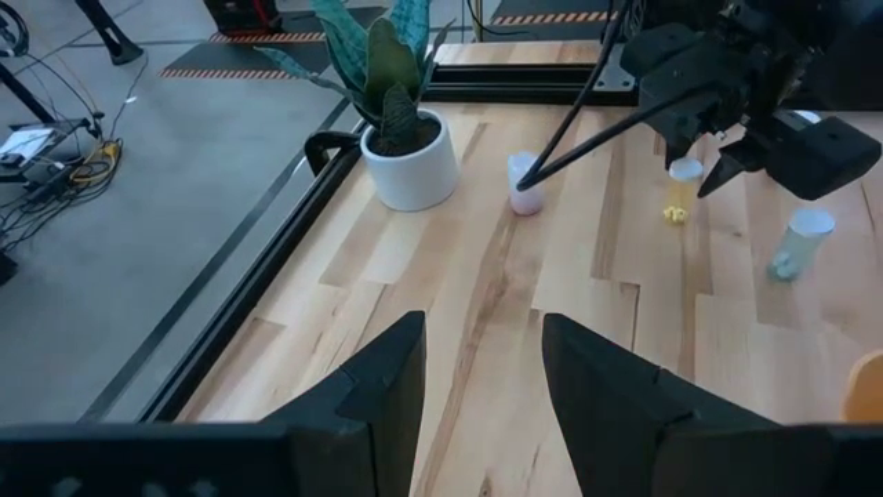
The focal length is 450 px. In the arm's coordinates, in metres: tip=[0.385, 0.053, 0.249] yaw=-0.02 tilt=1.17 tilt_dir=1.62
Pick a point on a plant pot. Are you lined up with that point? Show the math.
Plant pot: pixel (415, 177)
Spot straight below the gripper: below the image
Offset right in the image ≈ -0.070 m
Offset up in the image ≈ 0.331 m
Image right, in the arm's axes = (cos(yaw), sin(yaw)) = (cos(-0.02), sin(-0.02)) = (1.000, -0.020)
Image up, in the arm's axes = (-sin(yaw), cos(yaw)) = (0.020, 1.000)
Move = offset right × image right + offset up × image up = -0.070 × (1.000, -0.020) + 0.331 × (0.020, 1.000) = (-0.063, 0.332) m
Target = tip + move = (0.385, 0.053) + (-0.063, 0.332) = (0.322, 0.385) m
Distance to move = √((-0.063)² + 0.332²) = 0.338 m
Lined up (within 0.02 m)? 0.338 ≥ 0.02, so no
